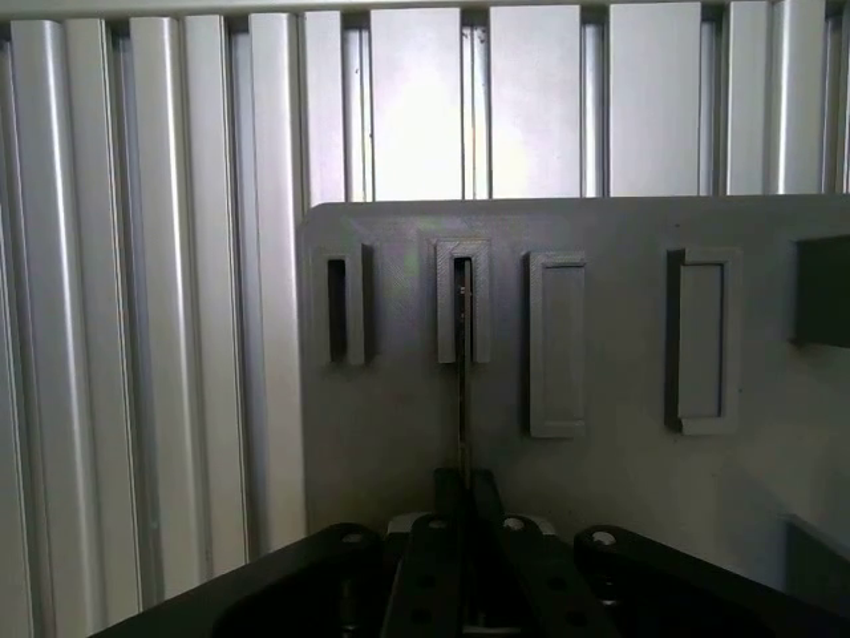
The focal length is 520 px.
Operator: Estimate the grey holder block seen at (555,273)'s real width, not how big it looks in the image. (Unit: millimeters)
Robot: 18
Operator: How long is the grey holder block seen at (555,273) in reality in millimeters?
Robot: 56
Operator: Depth of the grey holder block seen at (555,273) from the viewer in millimeters?
Robot: 159
